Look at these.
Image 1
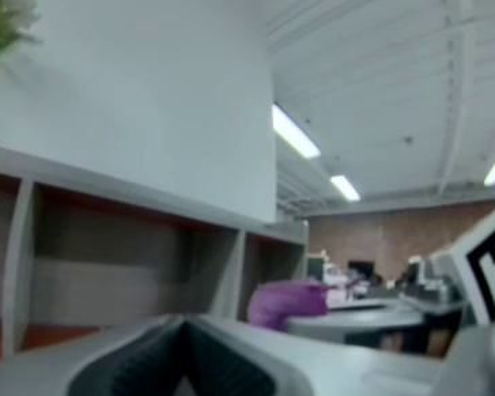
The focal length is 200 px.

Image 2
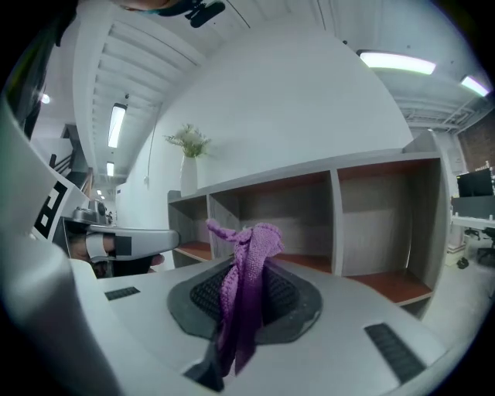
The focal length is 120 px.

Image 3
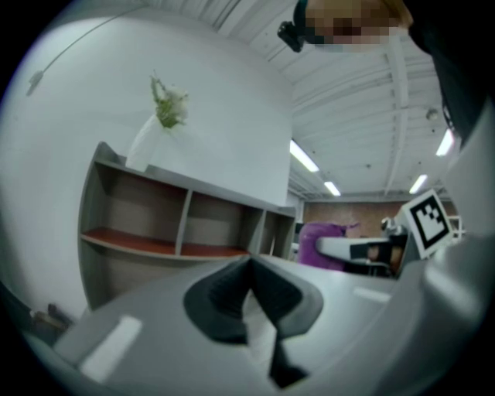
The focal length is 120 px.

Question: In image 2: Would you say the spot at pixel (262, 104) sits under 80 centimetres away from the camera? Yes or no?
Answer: Yes.

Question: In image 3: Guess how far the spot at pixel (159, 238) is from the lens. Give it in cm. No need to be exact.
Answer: 37 centimetres.

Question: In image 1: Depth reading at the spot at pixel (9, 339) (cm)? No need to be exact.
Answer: 8 centimetres.

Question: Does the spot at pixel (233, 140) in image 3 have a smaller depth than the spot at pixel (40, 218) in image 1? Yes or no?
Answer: No.

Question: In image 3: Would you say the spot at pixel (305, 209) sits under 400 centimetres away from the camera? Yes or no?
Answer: No.

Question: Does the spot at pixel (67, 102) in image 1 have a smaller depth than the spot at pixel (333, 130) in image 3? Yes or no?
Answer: Yes.

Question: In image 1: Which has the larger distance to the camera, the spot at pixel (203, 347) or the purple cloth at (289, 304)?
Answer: The purple cloth at (289, 304).

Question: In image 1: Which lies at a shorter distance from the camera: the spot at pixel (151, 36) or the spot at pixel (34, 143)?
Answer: The spot at pixel (34, 143).

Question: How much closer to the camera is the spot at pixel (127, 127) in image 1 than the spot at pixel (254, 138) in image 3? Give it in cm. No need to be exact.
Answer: 32 centimetres.

